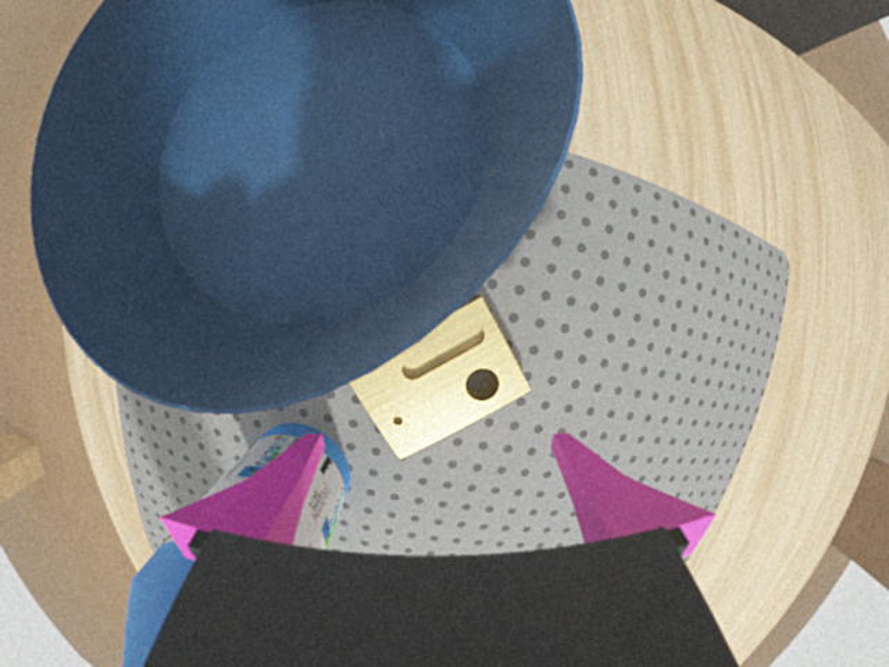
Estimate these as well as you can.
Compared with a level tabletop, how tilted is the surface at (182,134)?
0 deg
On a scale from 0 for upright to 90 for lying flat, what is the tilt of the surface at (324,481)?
0 deg
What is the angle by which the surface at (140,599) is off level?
66 deg
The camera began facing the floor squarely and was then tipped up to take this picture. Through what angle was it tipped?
10 deg
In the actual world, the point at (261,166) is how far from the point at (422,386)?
5 inches
